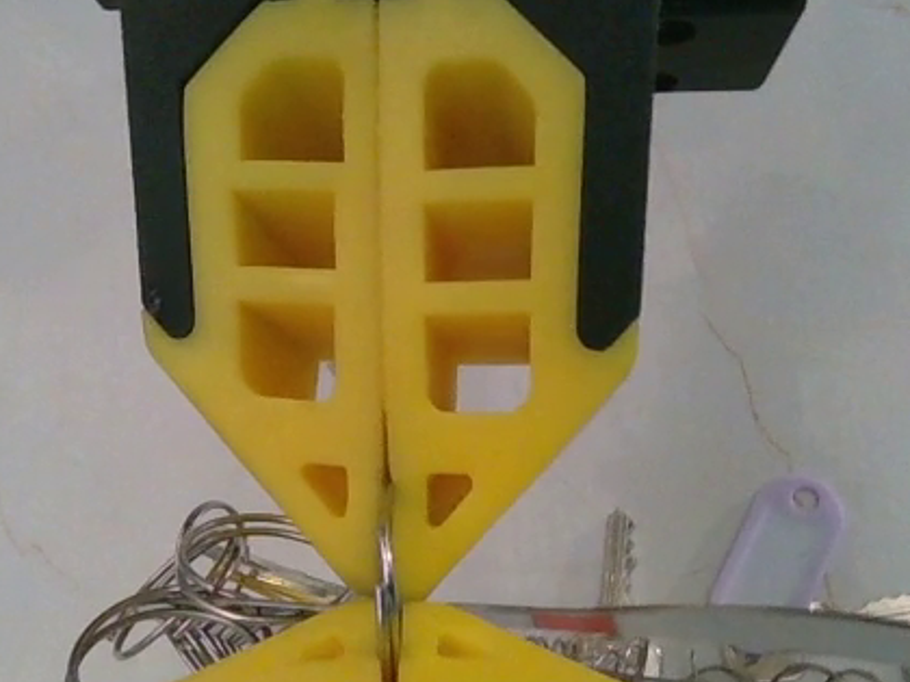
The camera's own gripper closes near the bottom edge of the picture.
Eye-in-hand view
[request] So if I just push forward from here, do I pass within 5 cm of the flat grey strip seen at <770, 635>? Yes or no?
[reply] No.
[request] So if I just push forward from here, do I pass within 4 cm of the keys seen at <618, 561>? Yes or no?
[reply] No.
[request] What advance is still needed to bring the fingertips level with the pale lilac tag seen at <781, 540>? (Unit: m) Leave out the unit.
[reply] 0.109
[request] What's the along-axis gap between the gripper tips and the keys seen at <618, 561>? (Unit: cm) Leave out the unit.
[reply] 11.9
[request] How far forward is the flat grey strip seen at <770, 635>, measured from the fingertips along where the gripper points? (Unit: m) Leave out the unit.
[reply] 0.090
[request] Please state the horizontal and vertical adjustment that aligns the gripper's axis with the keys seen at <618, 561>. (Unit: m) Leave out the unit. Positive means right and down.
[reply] (0.065, 0.090)
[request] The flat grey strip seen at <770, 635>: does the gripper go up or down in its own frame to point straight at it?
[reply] down
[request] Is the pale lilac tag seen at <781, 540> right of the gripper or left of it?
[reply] right
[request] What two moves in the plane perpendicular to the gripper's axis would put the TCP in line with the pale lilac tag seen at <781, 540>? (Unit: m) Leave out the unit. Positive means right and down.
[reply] (0.103, 0.074)
